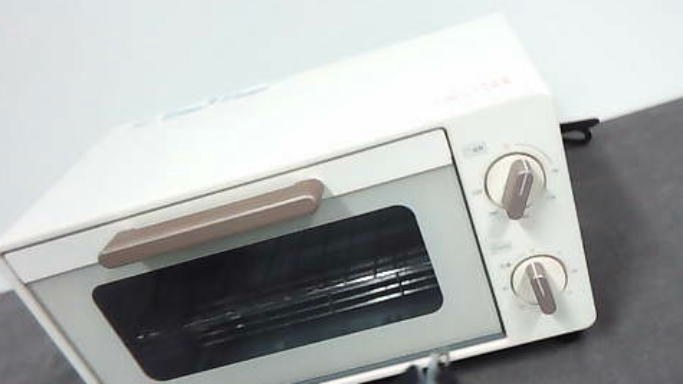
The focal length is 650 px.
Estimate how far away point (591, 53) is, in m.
0.770
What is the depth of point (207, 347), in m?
0.457
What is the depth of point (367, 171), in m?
0.389
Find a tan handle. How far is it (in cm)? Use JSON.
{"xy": [299, 199], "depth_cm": 36.7}
